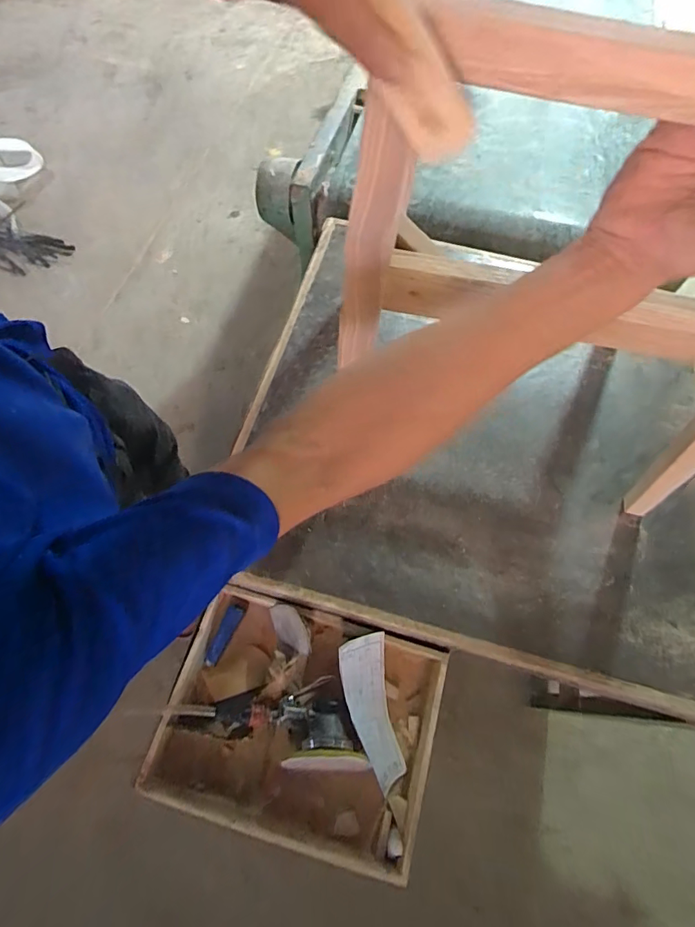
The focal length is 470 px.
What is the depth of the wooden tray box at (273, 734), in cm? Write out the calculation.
Endpoints: (175, 680), (429, 768)
True size ≈ 39.0 cm
Size in pixels = sqrt((429 - 175)^2 + (768 - 680)^2) = 269 px
Distance = focal length * true size / size in pixels = 470 * 39.0 / 269 = 68.1 cm
